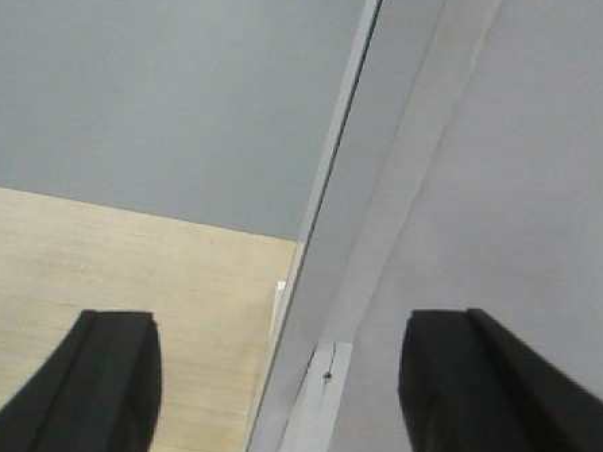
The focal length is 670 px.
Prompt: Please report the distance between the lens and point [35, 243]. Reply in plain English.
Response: Along the camera's viewing axis, point [35, 243] is 128.1 cm out.

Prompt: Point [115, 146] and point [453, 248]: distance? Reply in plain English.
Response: distance from point [115, 146] to point [453, 248] is roughly 117.8 cm

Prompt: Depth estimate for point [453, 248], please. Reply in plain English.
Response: The picture puts point [453, 248] at a depth of 49.8 cm.

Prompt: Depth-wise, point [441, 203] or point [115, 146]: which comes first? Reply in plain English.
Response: Between point [441, 203] and point [115, 146], the lens is nearest to point [441, 203].

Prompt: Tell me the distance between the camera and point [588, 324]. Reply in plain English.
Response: From the viewpoint of this photo, point [588, 324] is 54.9 cm away.

